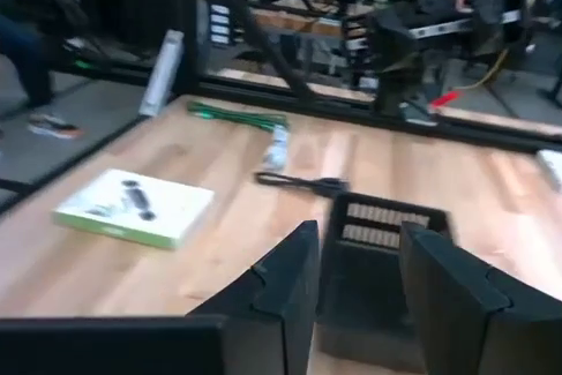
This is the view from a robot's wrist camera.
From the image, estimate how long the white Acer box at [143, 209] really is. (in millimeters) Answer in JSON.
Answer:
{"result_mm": 122}
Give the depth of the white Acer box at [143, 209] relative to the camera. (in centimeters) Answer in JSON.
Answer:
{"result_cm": 35.7}
